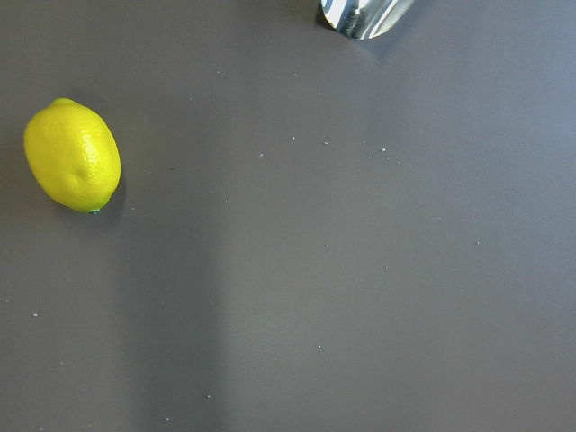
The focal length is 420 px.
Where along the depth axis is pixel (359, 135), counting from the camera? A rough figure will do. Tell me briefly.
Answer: The range from the camera to pixel (359, 135) is 37 centimeters.
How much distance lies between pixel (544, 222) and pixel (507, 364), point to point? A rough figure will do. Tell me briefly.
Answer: A string stretched from pixel (544, 222) to pixel (507, 364) would measure 14 centimeters.
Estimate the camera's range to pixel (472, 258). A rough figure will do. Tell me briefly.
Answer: From the viewpoint of this photo, pixel (472, 258) is 38 centimeters away.
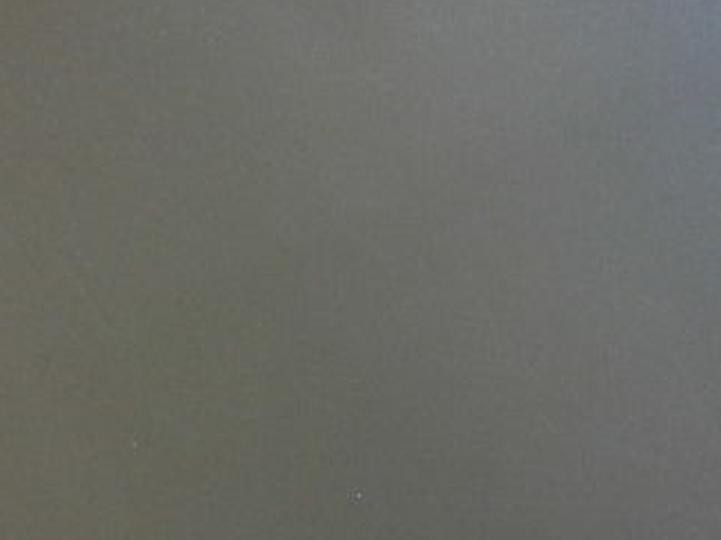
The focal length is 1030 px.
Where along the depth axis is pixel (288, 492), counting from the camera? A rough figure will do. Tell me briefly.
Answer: The range from the camera to pixel (288, 492) is 30 centimeters.
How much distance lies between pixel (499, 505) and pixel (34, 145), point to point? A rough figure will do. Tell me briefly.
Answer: A string stretched from pixel (499, 505) to pixel (34, 145) would measure 18 centimeters.
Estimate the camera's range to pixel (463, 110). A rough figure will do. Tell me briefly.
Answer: From the viewpoint of this photo, pixel (463, 110) is 34 centimeters away.
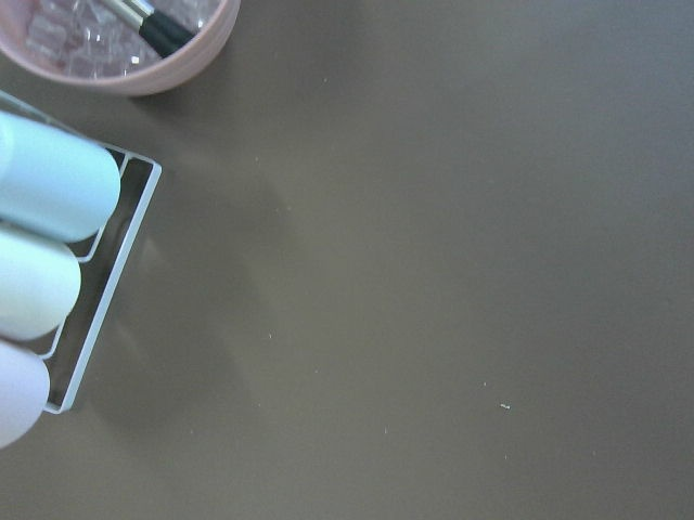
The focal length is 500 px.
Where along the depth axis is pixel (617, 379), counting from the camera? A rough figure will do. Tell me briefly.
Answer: The range from the camera to pixel (617, 379) is 41 centimeters.
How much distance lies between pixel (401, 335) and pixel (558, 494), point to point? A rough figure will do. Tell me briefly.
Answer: A string stretched from pixel (401, 335) to pixel (558, 494) would measure 18 centimeters.
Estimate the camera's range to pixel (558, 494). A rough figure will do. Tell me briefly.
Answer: From the viewpoint of this photo, pixel (558, 494) is 40 centimeters away.
